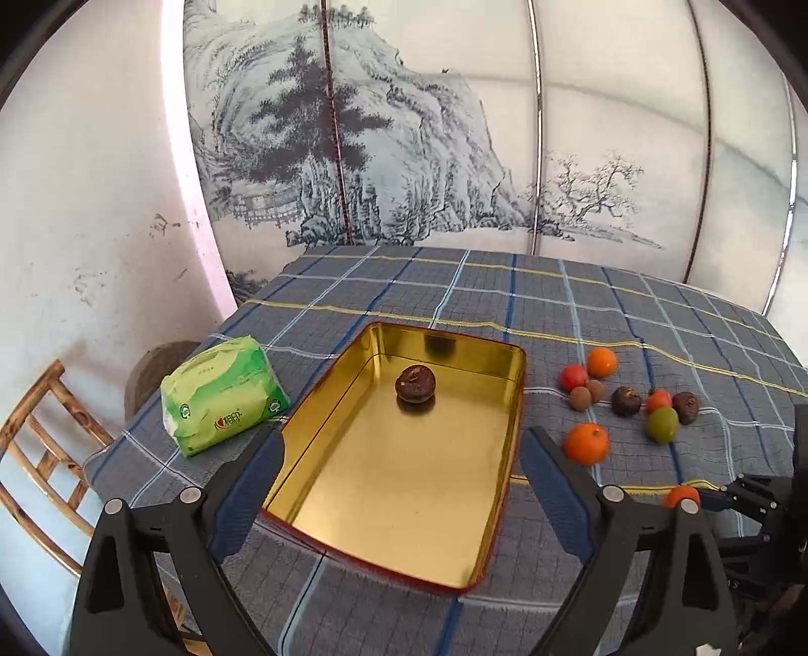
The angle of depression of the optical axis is 34°.
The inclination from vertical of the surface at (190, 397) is 55°.
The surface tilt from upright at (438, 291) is 90°.
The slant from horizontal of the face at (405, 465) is 0°.
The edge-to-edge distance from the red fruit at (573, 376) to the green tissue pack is 291 millimetres.
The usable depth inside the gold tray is 42 millimetres.
